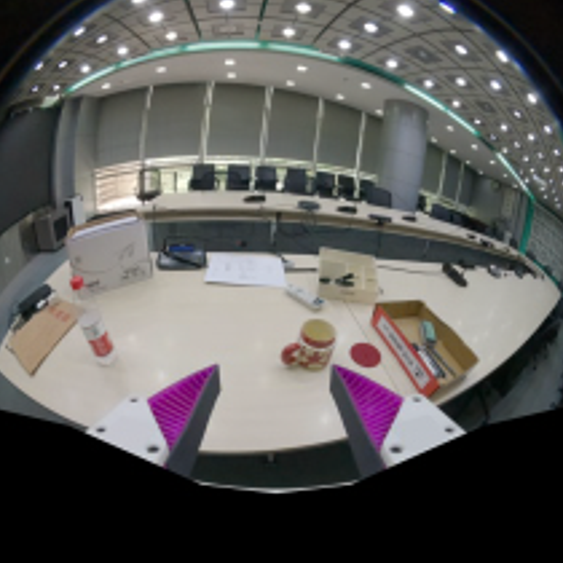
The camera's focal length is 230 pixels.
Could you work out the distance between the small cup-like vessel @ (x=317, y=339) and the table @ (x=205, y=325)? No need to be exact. 31 cm.
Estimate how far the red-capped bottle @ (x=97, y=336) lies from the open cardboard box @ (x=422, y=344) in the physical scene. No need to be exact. 87 cm.
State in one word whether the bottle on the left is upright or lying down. Upright
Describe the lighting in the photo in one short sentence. The scene is lit by many small bright ceiling lights.
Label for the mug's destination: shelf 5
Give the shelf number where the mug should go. The mug should go on shelf 5.
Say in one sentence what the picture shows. A gripper with two purple-lined fingers faces a pale table holding a patterned mug, a bottle, boxes and papers in a large meeting room.
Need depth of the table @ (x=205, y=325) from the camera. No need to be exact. 61 cm.
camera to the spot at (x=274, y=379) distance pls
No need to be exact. 49 cm.
